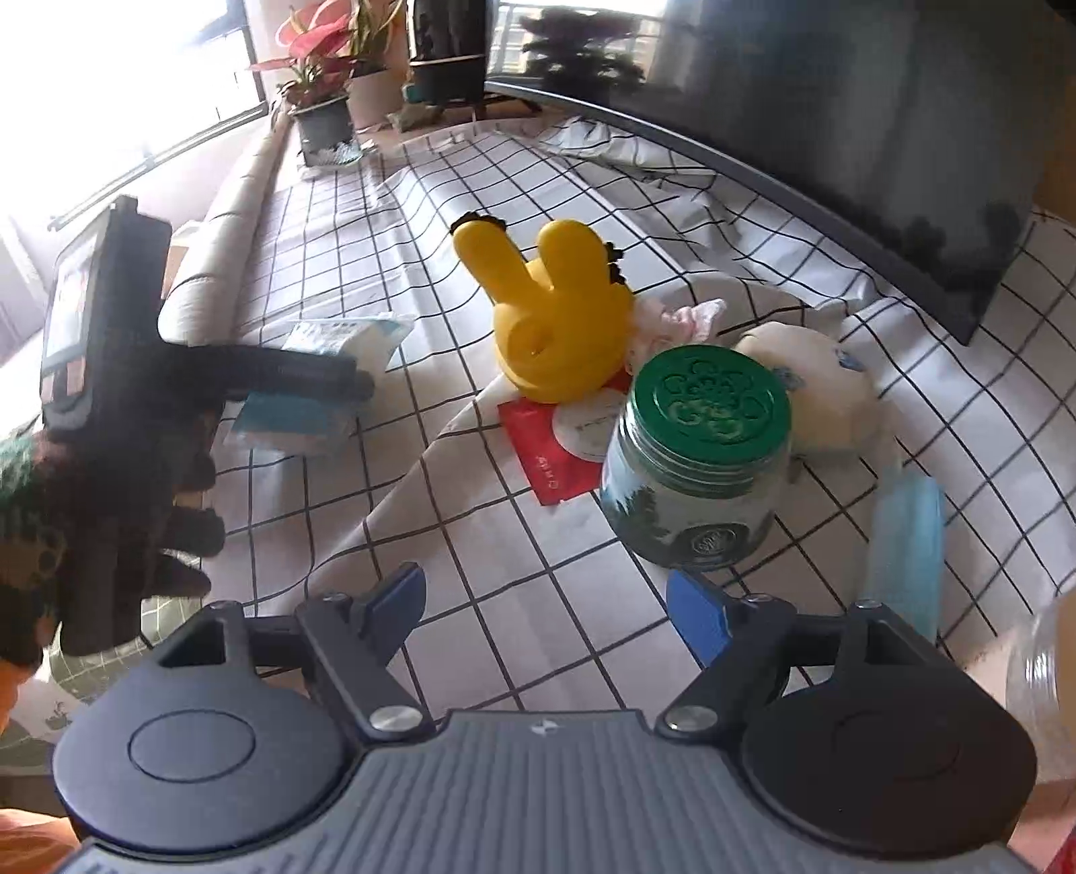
Query: To get to the green-lidded jar, which way along the depth axis does the yellow rabbit-eared soft toy move, closer to the camera or farther from it? Return JSON.
Result: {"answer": "closer"}
Query: Does the width of the green-lidded jar fall short of 32 mm? Return JSON.
Result: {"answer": false}
Query: If the red packet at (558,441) is the reference, is the green-lidded jar closer to the camera or farther away? Return JSON.
Result: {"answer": "closer"}
